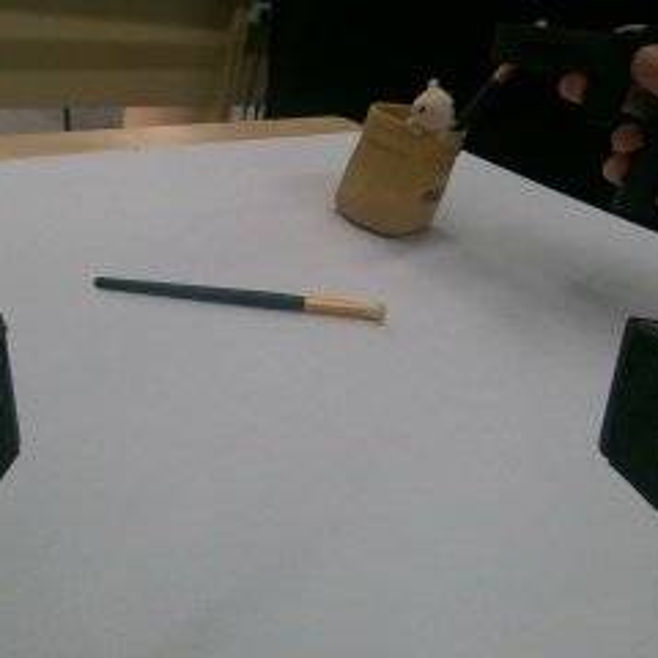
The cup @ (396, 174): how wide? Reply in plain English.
The cup @ (396, 174) is approximately 7.0 cm in width.
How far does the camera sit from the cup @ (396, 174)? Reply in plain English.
As far as I can tell, the cup @ (396, 174) is 40.8 cm from the camera.
